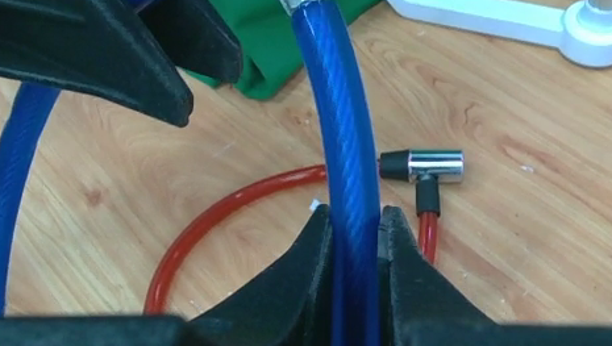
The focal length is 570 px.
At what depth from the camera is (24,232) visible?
456 mm

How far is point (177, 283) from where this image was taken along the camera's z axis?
40.9cm

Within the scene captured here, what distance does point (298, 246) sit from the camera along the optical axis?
0.113 meters

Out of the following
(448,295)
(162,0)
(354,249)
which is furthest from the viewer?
(162,0)

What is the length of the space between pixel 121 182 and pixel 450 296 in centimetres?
41.2

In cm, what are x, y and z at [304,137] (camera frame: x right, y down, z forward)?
(0.1, -2.9, 45.8)

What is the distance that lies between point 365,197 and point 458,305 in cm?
4.7

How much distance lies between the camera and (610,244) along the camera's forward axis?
0.363 m

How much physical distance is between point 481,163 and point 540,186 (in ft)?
0.152

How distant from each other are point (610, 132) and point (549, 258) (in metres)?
0.121

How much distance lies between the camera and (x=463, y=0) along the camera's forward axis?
482 mm

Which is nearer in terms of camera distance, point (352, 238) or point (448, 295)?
point (448, 295)

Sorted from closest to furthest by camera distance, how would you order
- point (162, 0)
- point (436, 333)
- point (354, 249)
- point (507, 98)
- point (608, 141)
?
1. point (436, 333)
2. point (354, 249)
3. point (162, 0)
4. point (608, 141)
5. point (507, 98)

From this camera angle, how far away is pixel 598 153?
1.315ft

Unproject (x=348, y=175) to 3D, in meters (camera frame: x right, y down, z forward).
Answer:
(0.010, 0.001, 0.129)

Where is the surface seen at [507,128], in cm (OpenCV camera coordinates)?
(15.8, -3.5, 42.7)

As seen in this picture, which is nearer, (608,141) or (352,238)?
(352,238)

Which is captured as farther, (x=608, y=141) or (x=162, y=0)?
(x=608, y=141)

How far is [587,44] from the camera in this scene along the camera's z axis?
0.425 metres

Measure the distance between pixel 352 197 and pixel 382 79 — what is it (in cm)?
36.2

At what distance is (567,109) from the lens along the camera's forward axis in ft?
1.397

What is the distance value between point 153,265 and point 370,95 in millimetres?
211

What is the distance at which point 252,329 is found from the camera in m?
0.076
